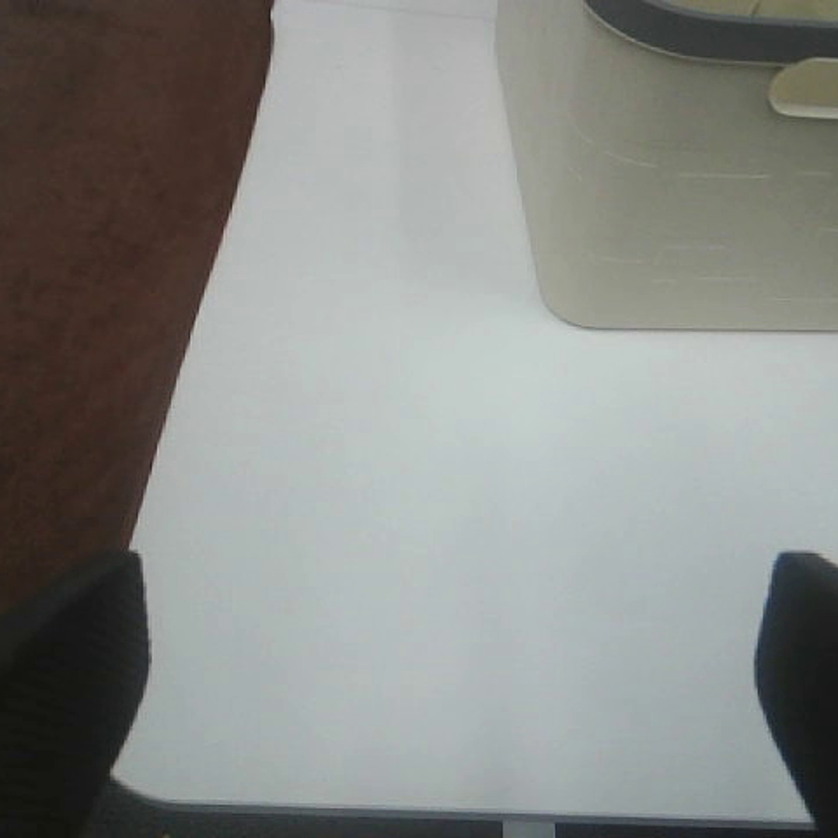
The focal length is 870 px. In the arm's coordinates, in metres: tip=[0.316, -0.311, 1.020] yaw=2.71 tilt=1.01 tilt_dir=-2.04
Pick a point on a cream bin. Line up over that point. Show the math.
Cream bin: at (718, 194)
Where the gripper would land: below the image
Gap right in the image ≈ 0.143 m
Gap up in the image ≈ 0.282 m
Image right, in the arm's axes = (cos(yaw), sin(yaw)) = (cos(2.71), sin(2.71)) = (-0.908, 0.418)
Image up, in the arm's axes = (-sin(yaw), cos(yaw)) = (-0.418, -0.908)
Move = gap right × image right + gap up × image up = 0.143 × (-0.908, 0.418) + 0.282 × (-0.418, -0.908) = (-0.248, -0.196) m
Goal = tip + move = (0.316, -0.311) + (-0.248, -0.196) = (0.068, -0.507) m
Length of the move = √((-0.248)² + (-0.196)²) = 0.316 m
Lined up before moving (within 0.02 m)? 0.316 ≥ 0.02, so no
